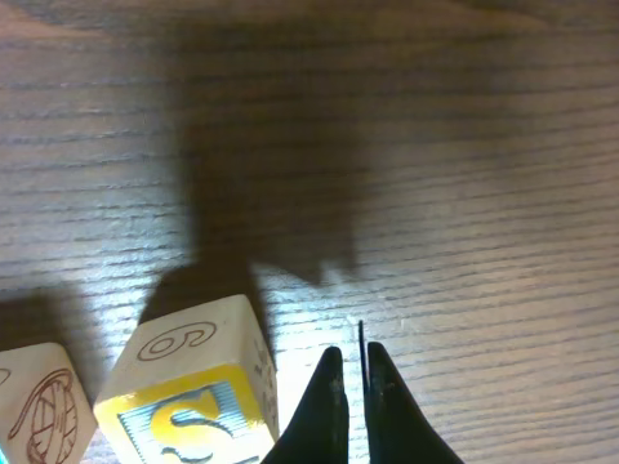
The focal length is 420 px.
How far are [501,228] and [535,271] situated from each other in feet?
0.062

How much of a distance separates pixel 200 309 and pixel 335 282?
36 mm

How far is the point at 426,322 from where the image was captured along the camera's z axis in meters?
0.120

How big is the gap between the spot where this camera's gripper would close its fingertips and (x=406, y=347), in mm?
35

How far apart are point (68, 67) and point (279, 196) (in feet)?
0.172

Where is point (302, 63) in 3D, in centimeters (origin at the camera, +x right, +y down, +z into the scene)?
(-0.1, -3.9, 9.6)

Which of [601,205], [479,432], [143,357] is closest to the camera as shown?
[143,357]

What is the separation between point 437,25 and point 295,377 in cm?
10.0

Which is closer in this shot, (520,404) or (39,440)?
(39,440)

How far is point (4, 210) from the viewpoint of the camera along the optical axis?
10.1cm

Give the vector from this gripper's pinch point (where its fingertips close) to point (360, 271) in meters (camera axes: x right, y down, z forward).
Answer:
(0.006, -0.024, 0.019)

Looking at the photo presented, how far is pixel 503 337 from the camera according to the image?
0.125 meters

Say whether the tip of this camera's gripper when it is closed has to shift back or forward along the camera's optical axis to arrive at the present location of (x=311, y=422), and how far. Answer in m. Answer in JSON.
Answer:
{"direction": "back", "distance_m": 0.030}

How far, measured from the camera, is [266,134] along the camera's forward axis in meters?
0.100

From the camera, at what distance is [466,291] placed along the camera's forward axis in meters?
0.119

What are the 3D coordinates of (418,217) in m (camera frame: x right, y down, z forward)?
(0.029, -0.004, 0.110)

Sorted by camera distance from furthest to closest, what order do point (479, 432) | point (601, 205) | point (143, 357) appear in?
point (479, 432) > point (601, 205) > point (143, 357)

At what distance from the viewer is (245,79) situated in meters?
0.096

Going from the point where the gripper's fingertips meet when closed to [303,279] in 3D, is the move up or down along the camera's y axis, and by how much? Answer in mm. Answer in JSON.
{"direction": "up", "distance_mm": 22}

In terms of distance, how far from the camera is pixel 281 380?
12.1 cm

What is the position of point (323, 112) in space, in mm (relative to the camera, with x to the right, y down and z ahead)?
(3, -29, 100)

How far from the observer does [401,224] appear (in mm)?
110

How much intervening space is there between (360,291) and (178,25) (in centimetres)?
7.8

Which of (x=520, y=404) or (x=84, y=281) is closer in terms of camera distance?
(x=84, y=281)

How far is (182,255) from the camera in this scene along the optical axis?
107 millimetres

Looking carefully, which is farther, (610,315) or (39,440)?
(610,315)

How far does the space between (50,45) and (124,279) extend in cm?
5.4
